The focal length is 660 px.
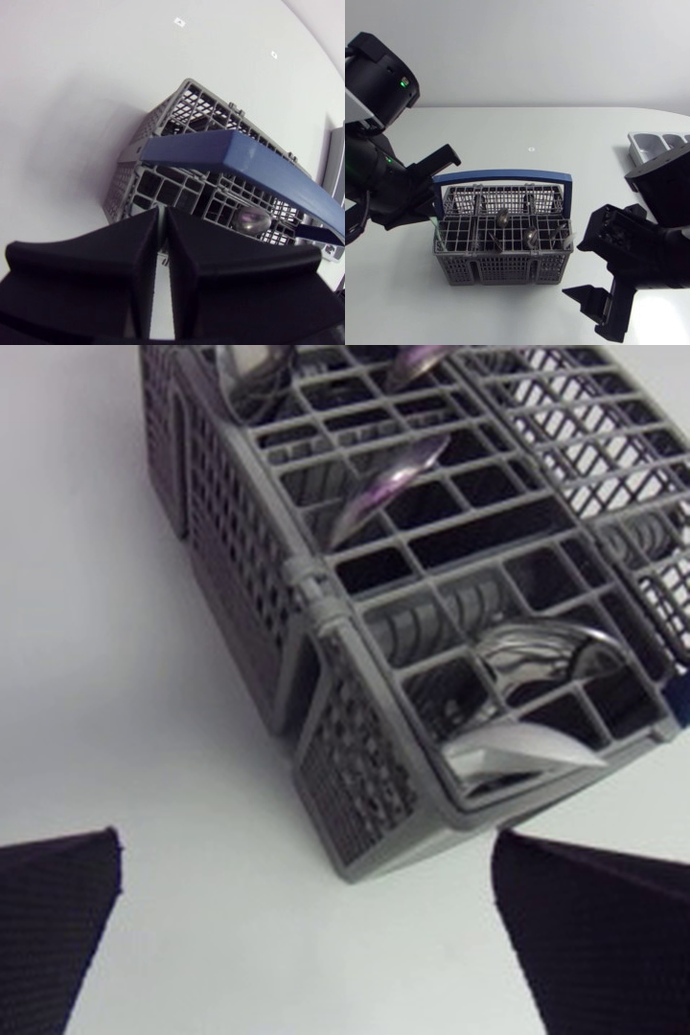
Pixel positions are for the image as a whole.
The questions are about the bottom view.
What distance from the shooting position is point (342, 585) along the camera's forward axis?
146 mm

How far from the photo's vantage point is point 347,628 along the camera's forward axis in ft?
0.446

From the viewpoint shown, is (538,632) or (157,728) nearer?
(538,632)

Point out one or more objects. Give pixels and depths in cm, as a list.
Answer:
- basket [486, 510]: 15.6 cm

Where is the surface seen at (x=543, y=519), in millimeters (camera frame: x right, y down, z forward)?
(53, -45, 165)

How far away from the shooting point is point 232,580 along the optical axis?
214mm

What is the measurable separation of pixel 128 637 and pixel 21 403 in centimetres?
16.6

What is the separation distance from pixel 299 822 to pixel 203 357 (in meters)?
0.161

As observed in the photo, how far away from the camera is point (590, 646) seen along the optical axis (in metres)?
0.144

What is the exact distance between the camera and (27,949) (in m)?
0.072

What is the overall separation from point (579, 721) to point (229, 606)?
0.135 m

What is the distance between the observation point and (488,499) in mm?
165

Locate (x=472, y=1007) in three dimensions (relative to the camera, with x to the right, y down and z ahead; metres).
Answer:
(0.048, 0.117, 0.219)

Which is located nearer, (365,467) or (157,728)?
(365,467)

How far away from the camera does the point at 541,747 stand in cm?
12.2

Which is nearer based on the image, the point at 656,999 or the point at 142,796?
the point at 656,999

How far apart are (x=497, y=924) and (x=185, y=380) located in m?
0.214

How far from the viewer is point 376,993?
0.217 metres
